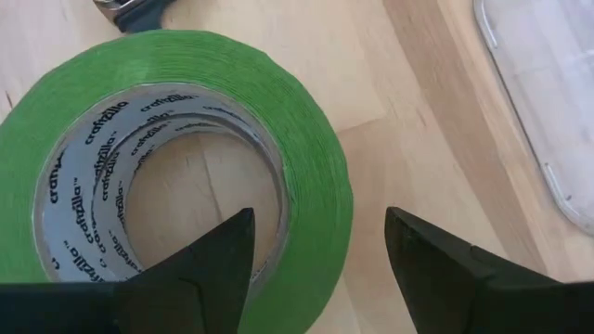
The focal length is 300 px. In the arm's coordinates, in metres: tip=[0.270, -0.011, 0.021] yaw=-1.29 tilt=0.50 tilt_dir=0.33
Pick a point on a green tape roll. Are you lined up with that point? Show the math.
Green tape roll: at (190, 59)
Spot straight below the gripper: (323, 220)
Error right in the picture ≈ -0.046 m
Error up in the picture ≈ 0.054 m
Picture right, in the arm's axes = (cos(yaw), sin(yaw)) = (cos(-1.29), sin(-1.29)) = (0.277, -0.961)
Picture up, in the arm's axes = (-sin(yaw), cos(yaw)) = (0.961, 0.277)
Move = error right × picture right + error up × picture up = -0.046 × (0.277, -0.961) + 0.054 × (0.961, 0.277) = (0.039, 0.059) m
Goal = tip + move = (0.270, -0.011) + (0.039, 0.059) = (0.309, 0.048) m
Distance to move = √(0.039² + 0.059²) = 0.071 m
Lined up (within 0.02 m)? 0.071 ≥ 0.02, so no
